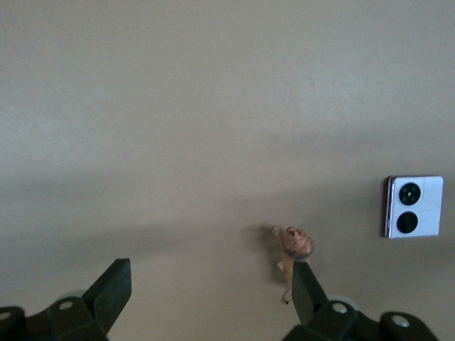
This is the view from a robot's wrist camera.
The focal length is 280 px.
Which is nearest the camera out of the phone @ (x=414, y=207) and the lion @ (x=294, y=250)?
The lion
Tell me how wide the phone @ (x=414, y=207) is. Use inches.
3.0 inches
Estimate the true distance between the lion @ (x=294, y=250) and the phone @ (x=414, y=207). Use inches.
7.5 inches
